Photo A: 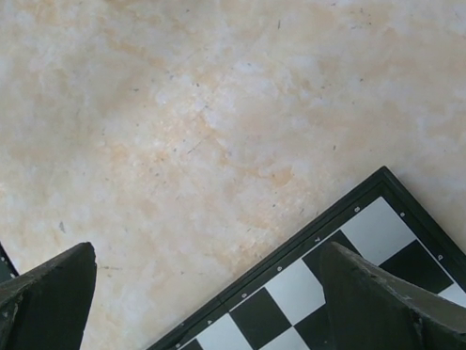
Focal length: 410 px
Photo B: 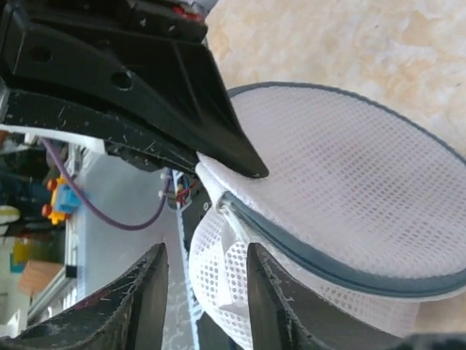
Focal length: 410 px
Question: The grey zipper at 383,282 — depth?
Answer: 166 millimetres

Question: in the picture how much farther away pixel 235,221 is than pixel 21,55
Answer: 25 millimetres

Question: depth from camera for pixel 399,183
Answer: 214 millimetres

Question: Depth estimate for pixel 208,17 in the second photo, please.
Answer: 672 millimetres

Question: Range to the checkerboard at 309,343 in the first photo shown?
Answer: 289 millimetres

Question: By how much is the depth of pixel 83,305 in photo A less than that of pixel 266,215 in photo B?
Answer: 41 millimetres

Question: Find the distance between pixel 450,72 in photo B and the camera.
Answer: 325 millimetres

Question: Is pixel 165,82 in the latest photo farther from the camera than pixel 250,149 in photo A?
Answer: nope

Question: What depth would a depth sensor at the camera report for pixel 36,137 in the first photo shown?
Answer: 427 millimetres

